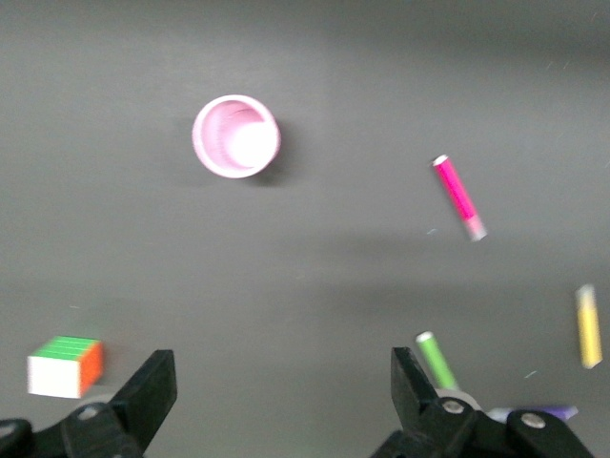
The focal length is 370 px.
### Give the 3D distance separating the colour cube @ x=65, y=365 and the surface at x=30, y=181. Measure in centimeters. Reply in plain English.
Straight-line distance, the colour cube @ x=65, y=365 to the surface at x=30, y=181: 26.3 centimeters.

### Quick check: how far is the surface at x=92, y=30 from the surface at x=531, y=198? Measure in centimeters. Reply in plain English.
Between the surface at x=92, y=30 and the surface at x=531, y=198, the distance is 64.1 centimeters.

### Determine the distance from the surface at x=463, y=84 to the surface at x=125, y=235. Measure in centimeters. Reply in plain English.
Going straight from the surface at x=463, y=84 to the surface at x=125, y=235 covers 51.9 centimeters.

